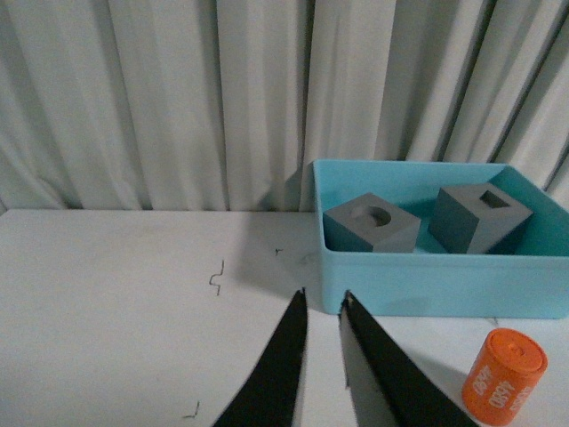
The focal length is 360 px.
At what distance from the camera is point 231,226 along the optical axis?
58.5cm

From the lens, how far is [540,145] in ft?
1.788

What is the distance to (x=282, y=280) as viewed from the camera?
1.576ft

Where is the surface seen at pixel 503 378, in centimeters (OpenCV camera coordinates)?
(18.1, 13.2, 29.0)

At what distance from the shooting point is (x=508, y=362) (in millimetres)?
286

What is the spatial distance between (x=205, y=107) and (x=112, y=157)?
0.174 meters

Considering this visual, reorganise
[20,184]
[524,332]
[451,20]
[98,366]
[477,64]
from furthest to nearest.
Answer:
1. [20,184]
2. [477,64]
3. [451,20]
4. [524,332]
5. [98,366]

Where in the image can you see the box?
(426, 271)

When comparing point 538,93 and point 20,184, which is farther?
point 20,184

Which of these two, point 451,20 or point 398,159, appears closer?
point 451,20

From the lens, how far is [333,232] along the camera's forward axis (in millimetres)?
457

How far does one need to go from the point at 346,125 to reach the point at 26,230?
533 millimetres

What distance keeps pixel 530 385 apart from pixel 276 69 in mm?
441

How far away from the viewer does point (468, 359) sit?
382 millimetres

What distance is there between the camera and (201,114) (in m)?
0.515

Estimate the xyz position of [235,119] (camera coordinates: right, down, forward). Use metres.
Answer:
(-0.071, -0.143, 0.512)

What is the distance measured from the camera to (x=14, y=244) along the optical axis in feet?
1.768

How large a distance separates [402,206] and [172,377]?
435 mm
